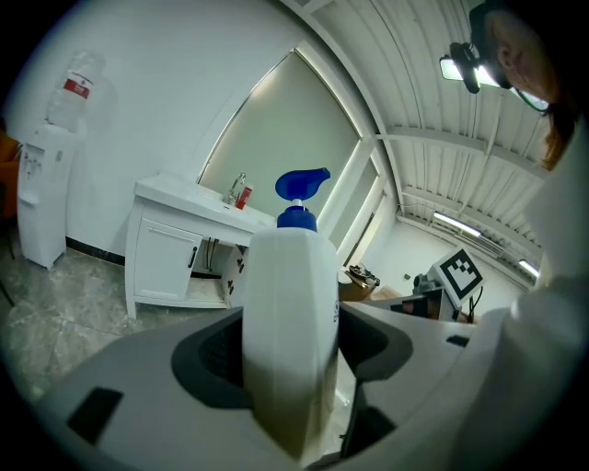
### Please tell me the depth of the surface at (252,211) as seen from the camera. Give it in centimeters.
127.9 cm

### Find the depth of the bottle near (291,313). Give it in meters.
0.075 m

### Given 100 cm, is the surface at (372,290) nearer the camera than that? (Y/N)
N

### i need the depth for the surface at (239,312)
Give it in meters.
0.092 m

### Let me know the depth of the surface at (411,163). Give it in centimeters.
232.3 cm

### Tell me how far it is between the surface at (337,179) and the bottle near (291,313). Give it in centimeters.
233.9 cm

